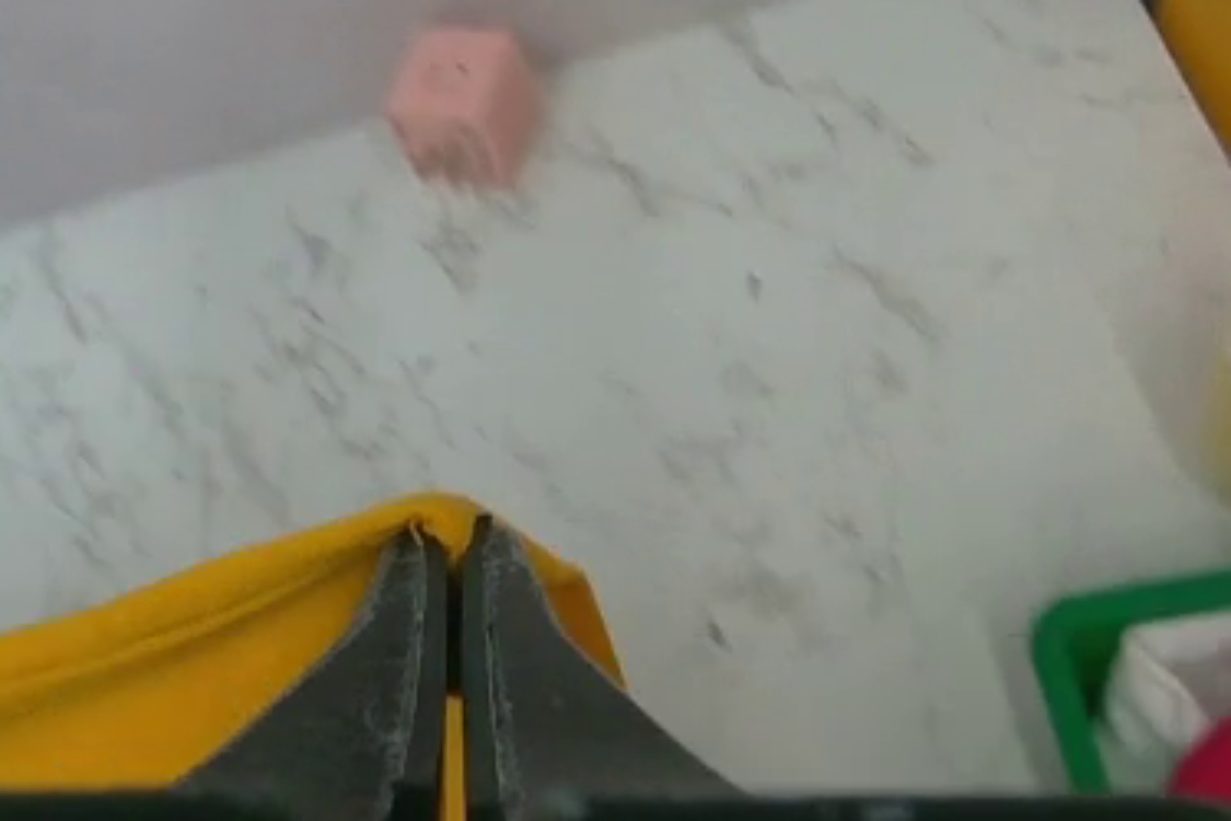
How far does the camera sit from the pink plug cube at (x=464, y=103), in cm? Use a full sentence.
Along the camera's viewing axis, the pink plug cube at (x=464, y=103) is 68.4 cm out.
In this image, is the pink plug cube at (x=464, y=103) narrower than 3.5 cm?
no
